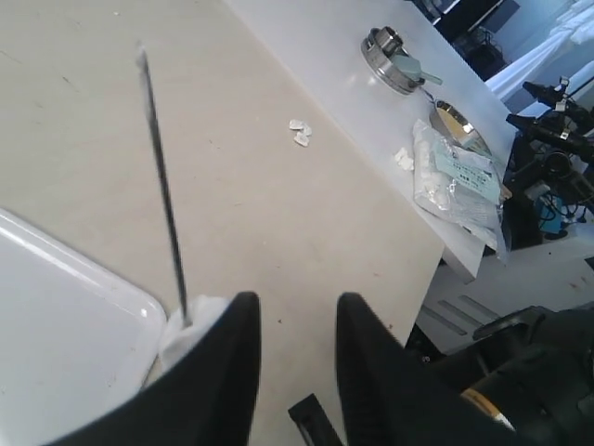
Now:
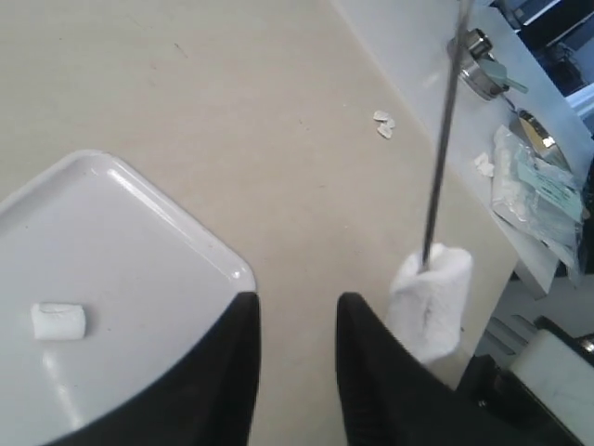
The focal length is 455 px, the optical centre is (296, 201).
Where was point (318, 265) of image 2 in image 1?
[237, 286]
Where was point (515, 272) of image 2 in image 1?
[443, 259]
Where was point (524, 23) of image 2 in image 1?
[444, 11]
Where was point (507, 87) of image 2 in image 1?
[423, 80]
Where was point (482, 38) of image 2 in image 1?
[392, 36]
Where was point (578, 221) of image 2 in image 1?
[497, 204]
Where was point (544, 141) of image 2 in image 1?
[464, 128]
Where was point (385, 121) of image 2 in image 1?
[301, 129]
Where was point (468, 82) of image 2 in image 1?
[384, 79]
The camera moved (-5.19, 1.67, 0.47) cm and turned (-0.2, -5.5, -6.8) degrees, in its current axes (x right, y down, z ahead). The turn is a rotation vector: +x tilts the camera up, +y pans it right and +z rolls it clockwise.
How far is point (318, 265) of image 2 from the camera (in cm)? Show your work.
Match in image 1: (237, 286)
Lens distortion: small
With the camera's turn undone = (237, 286) rotated by (0.2, 5.5, 6.8) degrees = (271, 279)
Disparity in x = 271 - 318 = -47 px
Pixels from centre = 271 - 296 = -25 px
Depth = (focal length · move right - pixels from centre · move ahead) / disparity = (455 · (-5.19) - (-25) · 0.47) / (-47) = (-2361.45 - (-11.75)) / (-47) = -2349.7 / (-47) = 50.0 cm
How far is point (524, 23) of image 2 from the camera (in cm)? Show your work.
Match in image 1: (444, 11)
Lens distortion: small
With the camera's turn undone = (444, 11) rotated by (0.2, 5.5, 6.8) degrees = (517, 24)
Disparity in x = 517 - 524 = -7 px, too small to triangulate
Estimated depth ≈ 451.6 cm
